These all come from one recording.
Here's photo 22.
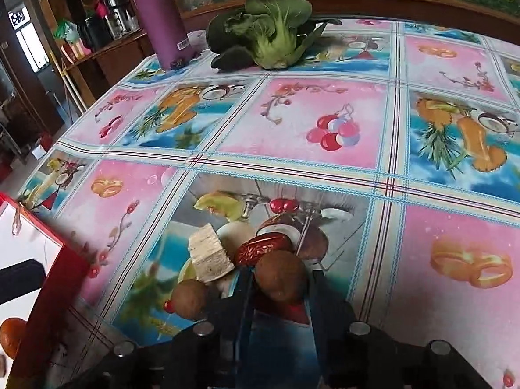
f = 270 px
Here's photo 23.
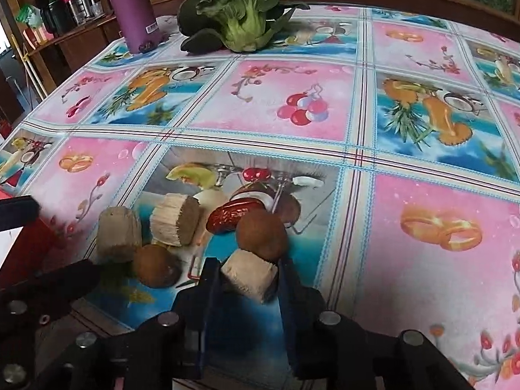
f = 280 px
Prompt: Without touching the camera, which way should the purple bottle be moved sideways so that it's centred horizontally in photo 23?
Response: right

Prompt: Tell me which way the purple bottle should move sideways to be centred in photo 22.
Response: right

